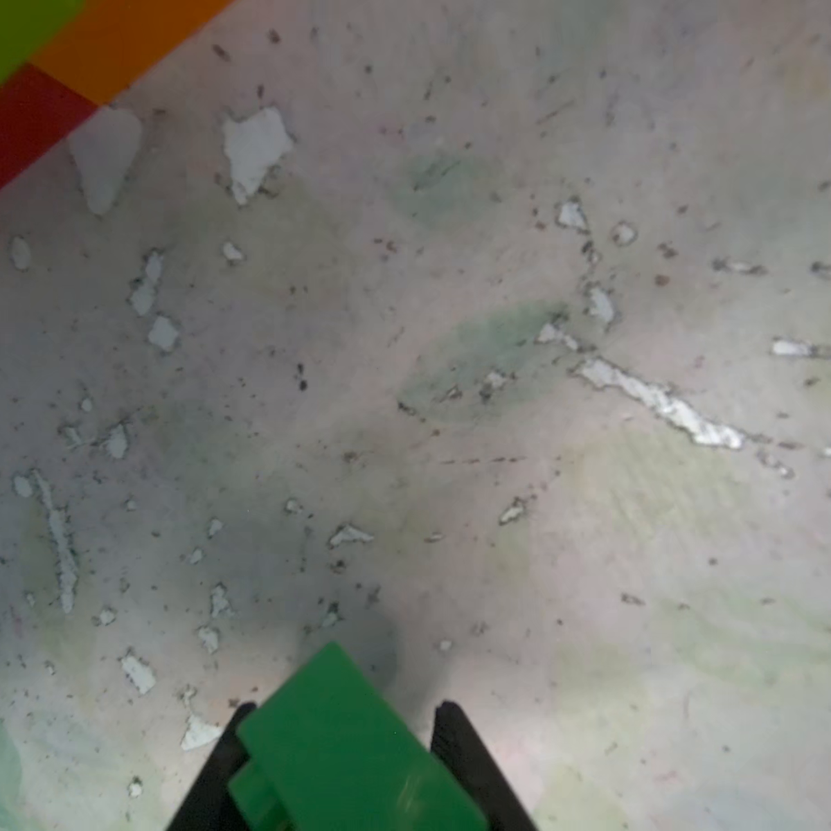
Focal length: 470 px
lateral and vertical fingertip move to the orange brick at x=120, y=36: 41 mm to the left / 112 mm up
range to the orange brick at x=120, y=36: 85 mm
